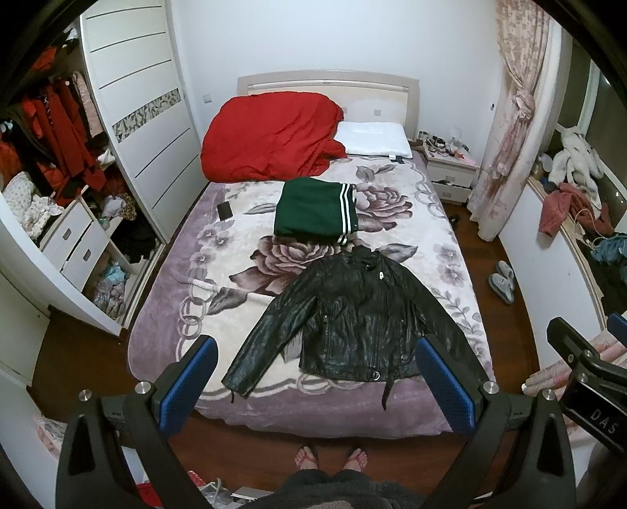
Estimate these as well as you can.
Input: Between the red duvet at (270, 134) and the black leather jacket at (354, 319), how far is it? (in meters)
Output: 1.33 metres.
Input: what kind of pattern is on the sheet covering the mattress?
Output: large flowers and leaves
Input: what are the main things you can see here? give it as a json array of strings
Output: ["bed", "black jacket", "folded green garment with white stripes", "red duvet", "white pillow", "small dark phone-like object", "open wardrobe with clothes", "nightstand", "curtain", "pair of shoes on the floor", "clothes on the windowsill", "person's feet"]
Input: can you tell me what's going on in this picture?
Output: someone in flip-flops stands at the foot of a bed in a bedroom, with clothes laid out on the bed, an open wardrobe on the left and a cluttered windowsill on the right.
